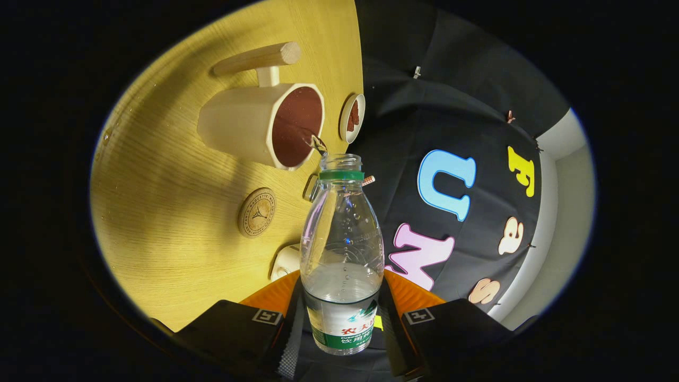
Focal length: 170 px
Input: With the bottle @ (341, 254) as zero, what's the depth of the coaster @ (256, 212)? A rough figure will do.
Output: 15 cm
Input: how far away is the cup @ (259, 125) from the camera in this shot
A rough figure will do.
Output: 9 cm
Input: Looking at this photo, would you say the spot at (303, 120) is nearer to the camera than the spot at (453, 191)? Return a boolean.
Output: true
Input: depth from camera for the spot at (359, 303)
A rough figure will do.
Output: 9 cm
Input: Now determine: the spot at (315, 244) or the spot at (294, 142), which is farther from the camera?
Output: the spot at (294, 142)
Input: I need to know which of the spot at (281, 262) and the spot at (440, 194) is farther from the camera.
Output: the spot at (440, 194)
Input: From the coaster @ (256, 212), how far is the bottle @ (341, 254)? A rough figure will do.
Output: 20 cm
